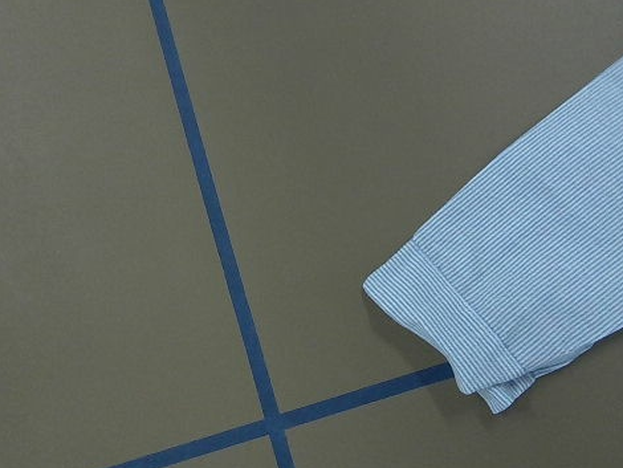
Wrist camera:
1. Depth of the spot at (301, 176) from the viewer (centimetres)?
About 41.3 cm from the camera.
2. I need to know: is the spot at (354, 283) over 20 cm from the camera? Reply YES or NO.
YES
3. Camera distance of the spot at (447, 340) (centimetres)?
Its depth is about 36.7 cm.
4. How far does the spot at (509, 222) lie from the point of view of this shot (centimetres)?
About 39.0 cm.
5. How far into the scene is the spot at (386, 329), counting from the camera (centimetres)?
That's 39.0 cm.
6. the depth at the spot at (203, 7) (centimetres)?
44.3 cm from the camera.
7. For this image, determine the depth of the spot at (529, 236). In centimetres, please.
I'd say 38.7 cm.
